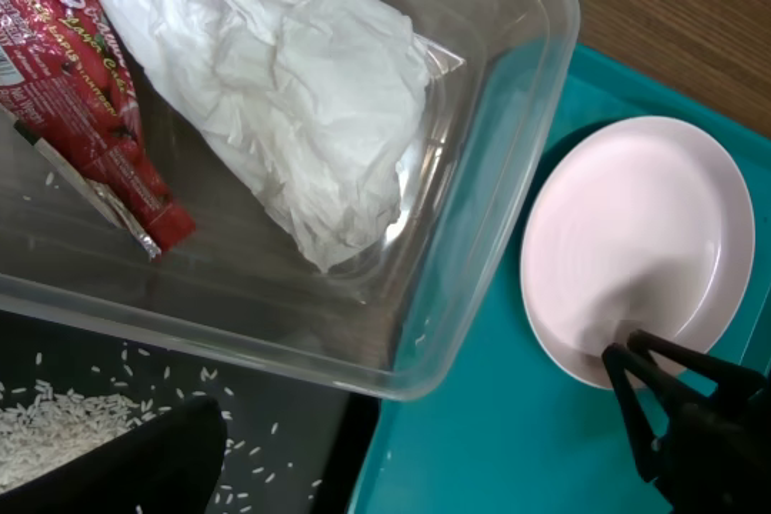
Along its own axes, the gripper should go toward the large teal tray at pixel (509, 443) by 43 millimeters right and 192 millimeters down.
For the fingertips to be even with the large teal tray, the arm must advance 168 millimeters.
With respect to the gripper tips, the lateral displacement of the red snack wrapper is 162 millimeters left.
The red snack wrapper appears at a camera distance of 193 millimeters.
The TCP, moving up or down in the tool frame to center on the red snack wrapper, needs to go 53 millimeters up.
